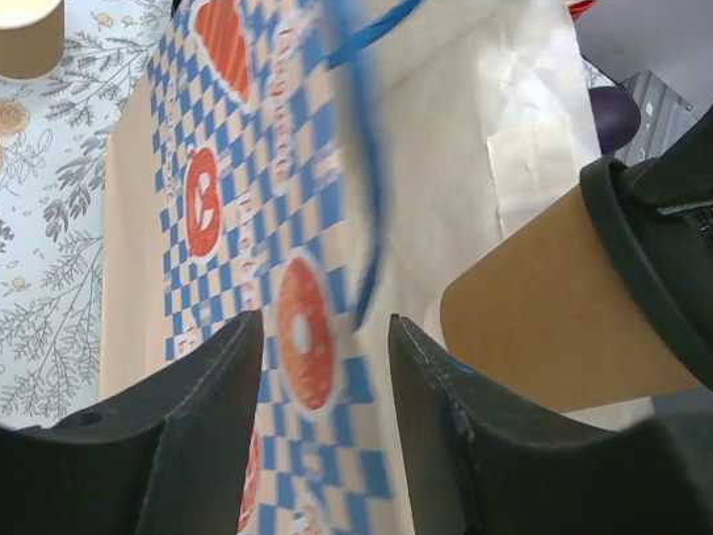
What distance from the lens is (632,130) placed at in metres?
0.569

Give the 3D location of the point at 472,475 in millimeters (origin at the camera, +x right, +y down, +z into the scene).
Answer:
(15, 27, 68)

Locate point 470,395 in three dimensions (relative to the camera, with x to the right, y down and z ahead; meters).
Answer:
(0.019, 0.021, 0.088)

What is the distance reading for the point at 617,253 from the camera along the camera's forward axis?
0.158 metres

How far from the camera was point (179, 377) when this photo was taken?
9.3cm

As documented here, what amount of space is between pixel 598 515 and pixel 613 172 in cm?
15.8

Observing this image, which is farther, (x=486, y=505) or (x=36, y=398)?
(x=36, y=398)

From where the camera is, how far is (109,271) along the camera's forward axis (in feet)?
1.196

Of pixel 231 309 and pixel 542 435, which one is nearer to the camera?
pixel 542 435

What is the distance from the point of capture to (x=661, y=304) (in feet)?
0.498

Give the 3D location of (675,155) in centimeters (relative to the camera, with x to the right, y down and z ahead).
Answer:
(9.5, -3.3, 15.7)

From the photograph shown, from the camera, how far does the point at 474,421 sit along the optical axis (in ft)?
0.244

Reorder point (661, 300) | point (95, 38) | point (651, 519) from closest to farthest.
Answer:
point (651, 519)
point (661, 300)
point (95, 38)

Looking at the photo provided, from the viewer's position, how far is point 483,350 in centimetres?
21.8

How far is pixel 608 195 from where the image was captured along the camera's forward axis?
16.5cm

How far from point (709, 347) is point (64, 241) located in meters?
0.397

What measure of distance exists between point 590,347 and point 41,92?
1.411 feet

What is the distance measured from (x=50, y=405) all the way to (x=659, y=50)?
781mm

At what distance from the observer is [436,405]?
0.088 m

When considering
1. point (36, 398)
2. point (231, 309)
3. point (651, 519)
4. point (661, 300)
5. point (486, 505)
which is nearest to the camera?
point (651, 519)

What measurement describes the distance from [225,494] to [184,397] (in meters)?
0.031

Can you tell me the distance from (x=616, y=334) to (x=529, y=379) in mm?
42
